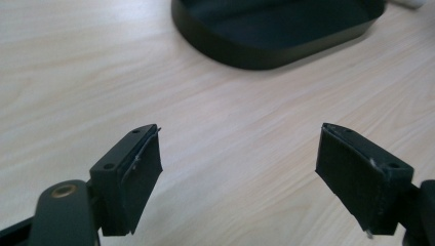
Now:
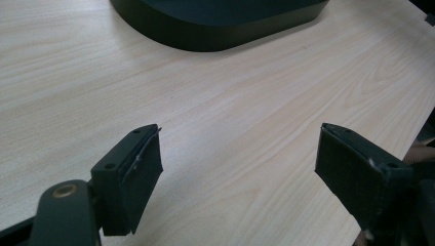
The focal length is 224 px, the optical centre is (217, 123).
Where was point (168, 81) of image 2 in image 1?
[226, 99]
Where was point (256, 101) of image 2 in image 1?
[306, 120]
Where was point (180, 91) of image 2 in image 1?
[236, 109]
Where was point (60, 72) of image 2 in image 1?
[136, 90]
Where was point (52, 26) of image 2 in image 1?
[129, 48]
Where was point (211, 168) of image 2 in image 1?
[266, 183]
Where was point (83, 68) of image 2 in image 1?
[154, 86]
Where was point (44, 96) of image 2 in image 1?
[125, 112]
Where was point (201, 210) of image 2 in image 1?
[258, 221]
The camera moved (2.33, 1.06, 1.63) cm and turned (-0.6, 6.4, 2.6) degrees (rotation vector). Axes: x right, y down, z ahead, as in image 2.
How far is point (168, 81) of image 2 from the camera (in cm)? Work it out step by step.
In image 1: (226, 99)
Lens distortion: small
With the camera's turn undone = (226, 99) rotated by (0.6, -6.4, -2.6) degrees = (200, 97)
Disparity in x = 200 - 168 = 32 px
Pixels from centre = 200 - 217 = -17 px
Depth = (focal length * move right - pixels from centre * move ahead) / disparity = (224 * 2.33 - (-17) * 1.63) / 32 = (521.92 - (-27.71)) / 32 = 549.63 / 32 = 17.2 cm
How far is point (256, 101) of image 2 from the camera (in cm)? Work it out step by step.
In image 1: (306, 120)
Lens distortion: small
With the camera's turn undone = (306, 120) rotated by (0.6, -6.4, -2.6) degrees = (278, 114)
Disparity in x = 278 - 256 = 22 px
Pixels from centre = 278 - 217 = 61 px
Depth = (focal length * move right - pixels from centre * move ahead) / disparity = (224 * 2.33 - 61 * 1.63) / 22 = (521.92 - 99.43) / 22 = 422.49 / 22 = 19.2 cm
